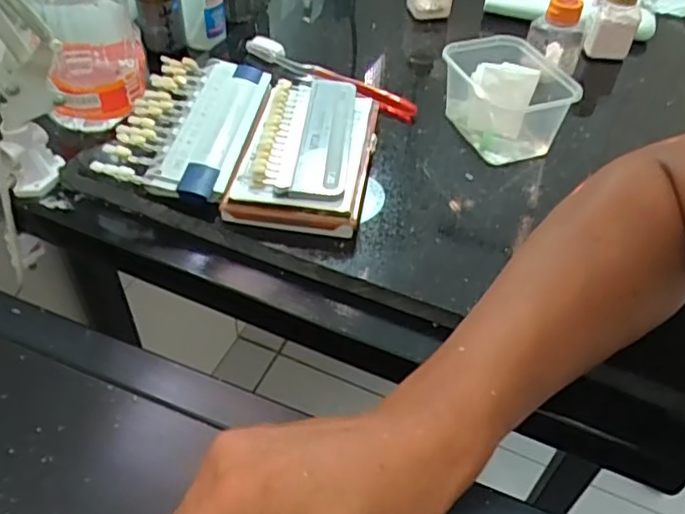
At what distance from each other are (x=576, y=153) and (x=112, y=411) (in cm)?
41.1

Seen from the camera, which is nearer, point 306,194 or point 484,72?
point 306,194

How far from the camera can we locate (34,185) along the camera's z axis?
1.535 feet

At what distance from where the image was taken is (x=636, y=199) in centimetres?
34.2

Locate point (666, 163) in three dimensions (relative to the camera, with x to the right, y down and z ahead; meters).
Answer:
(0.189, -0.054, 0.358)

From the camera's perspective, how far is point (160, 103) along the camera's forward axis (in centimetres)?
49.3

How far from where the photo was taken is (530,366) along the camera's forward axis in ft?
0.936

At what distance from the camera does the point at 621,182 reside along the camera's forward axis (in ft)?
1.168

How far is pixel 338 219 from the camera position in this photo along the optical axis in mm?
420

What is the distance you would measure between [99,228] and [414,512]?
0.350 metres

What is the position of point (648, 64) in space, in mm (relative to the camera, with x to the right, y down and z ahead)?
(320, -202, 643)

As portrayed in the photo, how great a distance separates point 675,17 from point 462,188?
0.435 meters

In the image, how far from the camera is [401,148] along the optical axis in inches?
19.93

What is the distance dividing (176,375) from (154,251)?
0.106 metres

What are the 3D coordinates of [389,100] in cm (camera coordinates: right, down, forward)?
(4.1, -13.7, 53.9)

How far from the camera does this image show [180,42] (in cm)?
61.6

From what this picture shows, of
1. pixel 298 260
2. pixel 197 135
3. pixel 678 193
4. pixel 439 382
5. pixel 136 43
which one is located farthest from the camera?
pixel 136 43

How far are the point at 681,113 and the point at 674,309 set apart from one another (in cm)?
31.0

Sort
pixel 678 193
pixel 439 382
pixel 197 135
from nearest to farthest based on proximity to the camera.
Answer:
pixel 439 382
pixel 678 193
pixel 197 135

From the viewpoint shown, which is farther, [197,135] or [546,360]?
[197,135]

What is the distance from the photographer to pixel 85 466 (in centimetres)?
38.3

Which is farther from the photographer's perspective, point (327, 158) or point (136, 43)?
point (136, 43)

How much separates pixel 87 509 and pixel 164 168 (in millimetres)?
231
